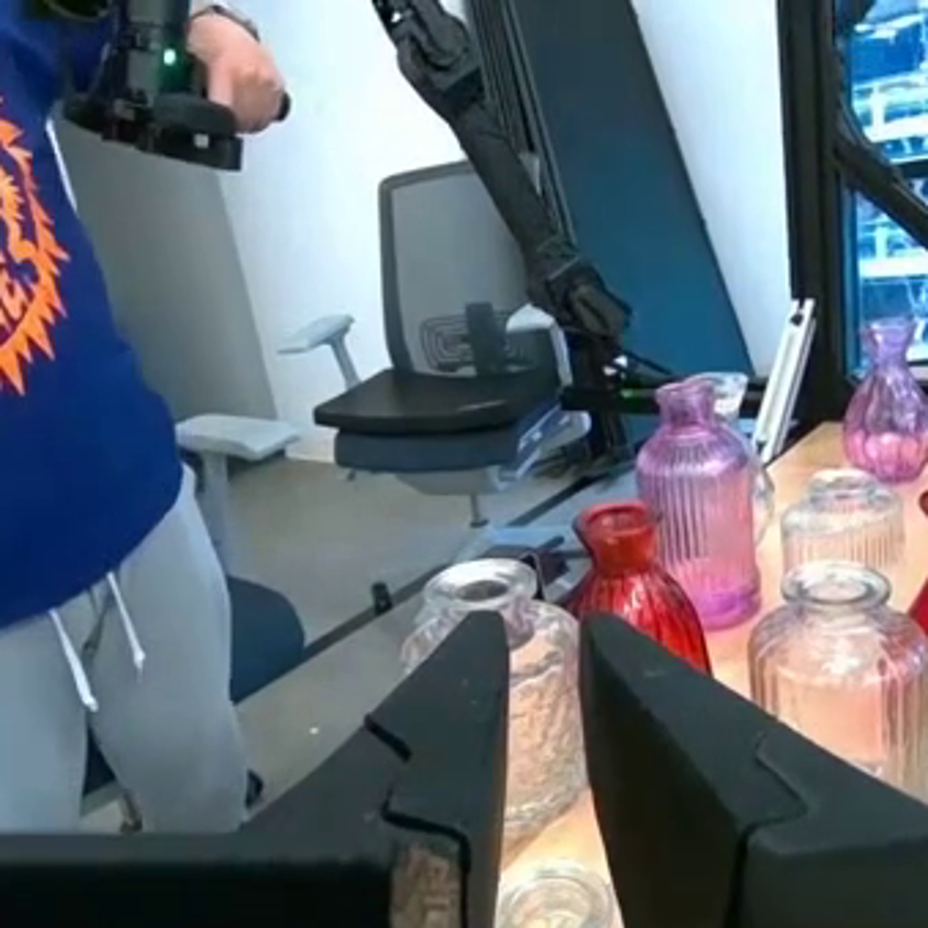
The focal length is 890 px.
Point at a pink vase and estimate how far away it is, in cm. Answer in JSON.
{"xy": [891, 420], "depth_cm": 60.7}
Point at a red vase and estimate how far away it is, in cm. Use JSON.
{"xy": [628, 589], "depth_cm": 36.5}
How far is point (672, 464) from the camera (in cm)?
46.6
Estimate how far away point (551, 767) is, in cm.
35.6
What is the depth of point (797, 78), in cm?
68.7
